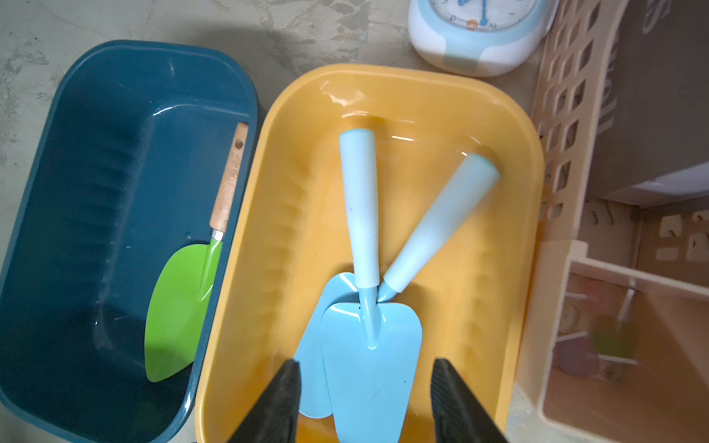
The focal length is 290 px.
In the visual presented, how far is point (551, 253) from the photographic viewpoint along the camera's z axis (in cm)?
13.3

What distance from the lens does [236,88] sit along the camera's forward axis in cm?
22.6

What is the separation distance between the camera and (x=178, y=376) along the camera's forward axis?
0.780 ft

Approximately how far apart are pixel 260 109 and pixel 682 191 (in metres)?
0.247

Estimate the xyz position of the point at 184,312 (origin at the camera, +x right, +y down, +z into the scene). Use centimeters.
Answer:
(-14.1, 7.1, 25.0)

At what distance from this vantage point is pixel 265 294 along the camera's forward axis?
0.215m

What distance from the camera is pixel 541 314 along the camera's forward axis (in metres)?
0.128

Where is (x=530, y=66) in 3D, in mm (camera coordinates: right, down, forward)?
(135, -111, 217)

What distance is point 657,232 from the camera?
177 millimetres

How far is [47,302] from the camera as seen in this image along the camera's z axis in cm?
23.6

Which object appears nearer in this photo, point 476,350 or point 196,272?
point 476,350

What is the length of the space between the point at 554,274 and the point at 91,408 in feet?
0.976

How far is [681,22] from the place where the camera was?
122 mm

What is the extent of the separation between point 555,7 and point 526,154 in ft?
0.404

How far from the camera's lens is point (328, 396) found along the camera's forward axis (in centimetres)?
20.6

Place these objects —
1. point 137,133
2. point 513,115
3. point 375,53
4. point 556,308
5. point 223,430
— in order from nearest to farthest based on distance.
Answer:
1. point 556,308
2. point 513,115
3. point 223,430
4. point 375,53
5. point 137,133

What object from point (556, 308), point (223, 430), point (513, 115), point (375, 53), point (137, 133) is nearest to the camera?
point (556, 308)

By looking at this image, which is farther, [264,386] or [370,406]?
[264,386]

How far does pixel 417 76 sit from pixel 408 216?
9.4 cm

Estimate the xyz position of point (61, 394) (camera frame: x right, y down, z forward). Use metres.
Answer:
(-0.205, 0.113, 0.213)

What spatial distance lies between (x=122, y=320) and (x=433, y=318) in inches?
10.45

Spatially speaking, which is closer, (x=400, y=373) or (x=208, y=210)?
(x=400, y=373)

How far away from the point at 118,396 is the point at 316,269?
167 millimetres
